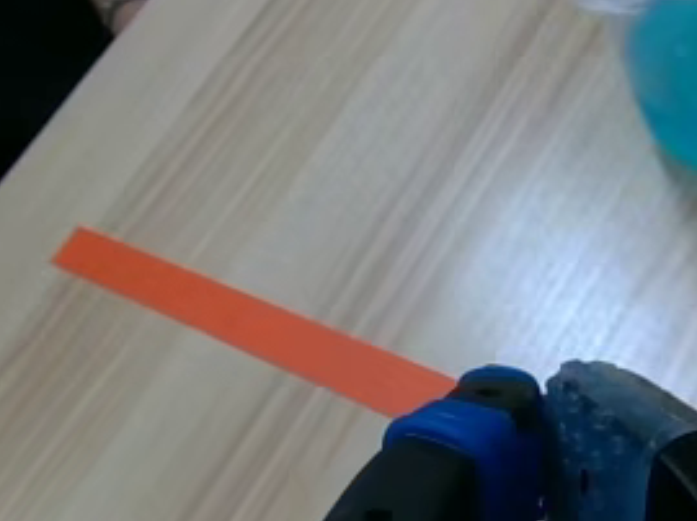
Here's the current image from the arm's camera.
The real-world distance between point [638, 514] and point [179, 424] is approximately 27.9 centimeters.
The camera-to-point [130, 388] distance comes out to 37.8 centimeters.
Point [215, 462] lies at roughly 34.1 centimeters from the camera.
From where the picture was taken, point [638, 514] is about 9.4 centimeters away.
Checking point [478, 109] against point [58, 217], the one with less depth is point [478, 109].
